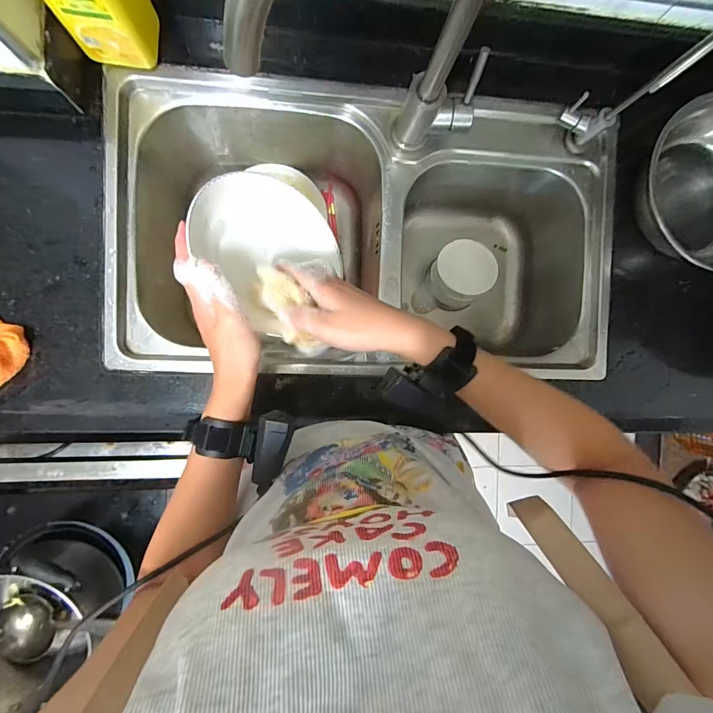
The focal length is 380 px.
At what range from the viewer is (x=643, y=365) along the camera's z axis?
584mm

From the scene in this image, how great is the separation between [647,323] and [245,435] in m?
0.626

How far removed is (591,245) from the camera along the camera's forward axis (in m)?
0.576

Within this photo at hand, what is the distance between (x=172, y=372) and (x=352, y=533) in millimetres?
372

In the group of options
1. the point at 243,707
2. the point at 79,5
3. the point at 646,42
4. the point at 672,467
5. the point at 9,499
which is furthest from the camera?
the point at 672,467

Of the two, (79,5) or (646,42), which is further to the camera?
(646,42)

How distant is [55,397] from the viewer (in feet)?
1.610

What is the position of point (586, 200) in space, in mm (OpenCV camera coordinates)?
(340, -231, 569)

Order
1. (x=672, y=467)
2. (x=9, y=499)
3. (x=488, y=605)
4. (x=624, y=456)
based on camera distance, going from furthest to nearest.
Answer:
(x=672, y=467) → (x=9, y=499) → (x=624, y=456) → (x=488, y=605)

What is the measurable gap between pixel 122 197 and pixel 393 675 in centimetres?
57.3

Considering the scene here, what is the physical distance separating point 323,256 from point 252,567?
341 millimetres

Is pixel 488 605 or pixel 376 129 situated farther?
pixel 376 129

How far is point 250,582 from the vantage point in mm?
219

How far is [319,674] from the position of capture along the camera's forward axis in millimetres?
180

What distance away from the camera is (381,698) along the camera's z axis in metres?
0.174

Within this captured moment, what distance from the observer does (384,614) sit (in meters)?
0.202

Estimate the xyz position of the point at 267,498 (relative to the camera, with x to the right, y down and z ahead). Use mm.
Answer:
(-87, 139, 377)

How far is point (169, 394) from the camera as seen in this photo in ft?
1.657

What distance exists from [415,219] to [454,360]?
45.9cm

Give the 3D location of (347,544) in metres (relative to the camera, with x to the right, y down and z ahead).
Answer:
(-0.005, 0.115, 0.234)

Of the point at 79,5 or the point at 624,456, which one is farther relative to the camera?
the point at 79,5

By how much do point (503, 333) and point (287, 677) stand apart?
653 mm

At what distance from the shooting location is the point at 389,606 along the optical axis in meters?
0.205
